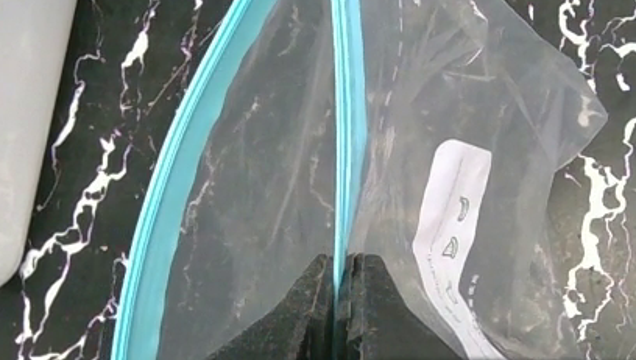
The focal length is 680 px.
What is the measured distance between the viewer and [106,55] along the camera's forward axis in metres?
0.486

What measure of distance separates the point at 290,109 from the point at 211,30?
8.6 centimetres

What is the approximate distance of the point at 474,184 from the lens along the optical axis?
1.223 feet

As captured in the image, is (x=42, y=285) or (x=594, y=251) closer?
(x=594, y=251)

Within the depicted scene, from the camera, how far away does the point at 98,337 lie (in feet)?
1.448

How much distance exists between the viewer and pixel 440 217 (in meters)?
0.373

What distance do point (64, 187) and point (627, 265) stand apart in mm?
361

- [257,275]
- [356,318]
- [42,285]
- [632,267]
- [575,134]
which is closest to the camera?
[356,318]

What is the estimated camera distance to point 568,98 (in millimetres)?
378

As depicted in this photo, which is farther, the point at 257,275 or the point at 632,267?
the point at 257,275

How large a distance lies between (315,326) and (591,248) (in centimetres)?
29.3

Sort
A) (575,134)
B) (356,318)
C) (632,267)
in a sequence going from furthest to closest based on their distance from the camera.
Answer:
(575,134) > (632,267) > (356,318)

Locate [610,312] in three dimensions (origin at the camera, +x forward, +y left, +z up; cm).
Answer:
(34.9, -15.7, -7.1)

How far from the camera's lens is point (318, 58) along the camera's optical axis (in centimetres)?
42.4

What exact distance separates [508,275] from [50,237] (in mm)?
302

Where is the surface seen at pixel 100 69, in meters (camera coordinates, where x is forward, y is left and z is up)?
(0.485, 0.150, 0.077)

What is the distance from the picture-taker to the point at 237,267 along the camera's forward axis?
420 millimetres

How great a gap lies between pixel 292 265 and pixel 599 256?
0.176 meters

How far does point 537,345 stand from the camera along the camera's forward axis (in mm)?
354

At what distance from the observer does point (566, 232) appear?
365mm

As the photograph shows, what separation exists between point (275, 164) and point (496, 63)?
0.147 m

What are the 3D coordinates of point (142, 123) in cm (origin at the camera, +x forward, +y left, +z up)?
(46.5, 11.6, 3.7)

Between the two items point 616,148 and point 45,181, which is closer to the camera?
point 616,148
